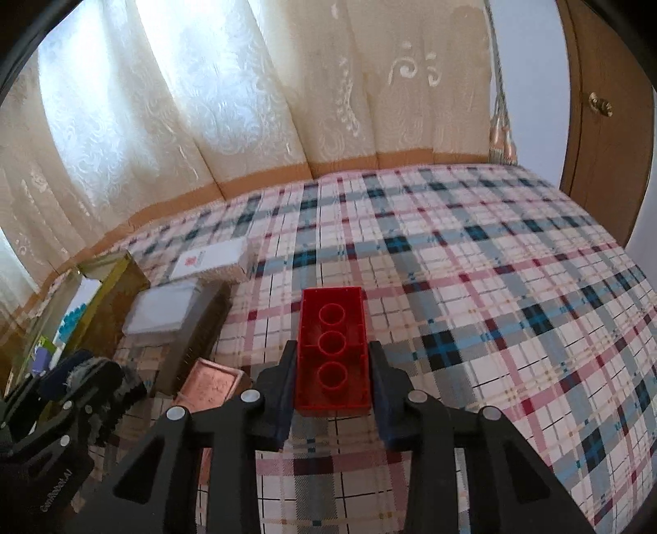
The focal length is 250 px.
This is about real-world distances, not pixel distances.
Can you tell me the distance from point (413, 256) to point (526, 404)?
0.147 meters

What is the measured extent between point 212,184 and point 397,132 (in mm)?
294

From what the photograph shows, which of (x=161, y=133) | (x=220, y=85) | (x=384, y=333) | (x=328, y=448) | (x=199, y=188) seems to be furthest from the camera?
(x=199, y=188)

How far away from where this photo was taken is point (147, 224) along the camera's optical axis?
1.245ft

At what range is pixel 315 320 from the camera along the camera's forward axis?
12.1 centimetres

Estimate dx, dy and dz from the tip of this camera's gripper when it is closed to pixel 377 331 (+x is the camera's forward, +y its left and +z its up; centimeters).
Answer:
(3.0, -2.8, 0.5)

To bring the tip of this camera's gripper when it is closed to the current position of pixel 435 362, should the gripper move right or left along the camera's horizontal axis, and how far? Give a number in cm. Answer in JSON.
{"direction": "right", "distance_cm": 6.1}

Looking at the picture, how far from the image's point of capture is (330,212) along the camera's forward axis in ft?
0.916

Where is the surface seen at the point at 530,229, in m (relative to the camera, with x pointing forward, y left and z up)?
(0.208, -0.217, 0.059)

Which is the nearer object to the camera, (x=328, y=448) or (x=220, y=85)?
(x=328, y=448)

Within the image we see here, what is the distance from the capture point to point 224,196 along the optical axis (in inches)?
14.38

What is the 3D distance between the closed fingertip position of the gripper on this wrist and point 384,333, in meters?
0.043

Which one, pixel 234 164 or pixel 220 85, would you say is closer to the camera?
pixel 220 85

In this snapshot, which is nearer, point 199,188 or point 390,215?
point 390,215

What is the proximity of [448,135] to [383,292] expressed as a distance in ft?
0.996

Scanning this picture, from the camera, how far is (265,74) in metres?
0.231

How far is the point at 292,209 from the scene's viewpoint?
30.0 cm

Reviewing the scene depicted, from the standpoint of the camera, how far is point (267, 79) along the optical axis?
0.237 metres

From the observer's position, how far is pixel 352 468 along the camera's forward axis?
0.331 ft

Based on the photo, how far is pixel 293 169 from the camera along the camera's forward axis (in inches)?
13.54

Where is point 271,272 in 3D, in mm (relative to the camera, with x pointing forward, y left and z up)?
(218, 53, 9)

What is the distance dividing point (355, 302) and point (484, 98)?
1.289 ft

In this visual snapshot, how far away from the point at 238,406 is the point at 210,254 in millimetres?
179

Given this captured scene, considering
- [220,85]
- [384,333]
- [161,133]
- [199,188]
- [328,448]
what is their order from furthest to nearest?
[199,188] → [161,133] → [220,85] → [384,333] → [328,448]

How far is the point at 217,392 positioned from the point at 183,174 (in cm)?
35.1

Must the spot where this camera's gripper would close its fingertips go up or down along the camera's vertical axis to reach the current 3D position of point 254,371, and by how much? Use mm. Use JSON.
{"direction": "down", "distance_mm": 21}

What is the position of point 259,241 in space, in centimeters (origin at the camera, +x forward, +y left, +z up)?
(26.0, 7.7, 4.4)
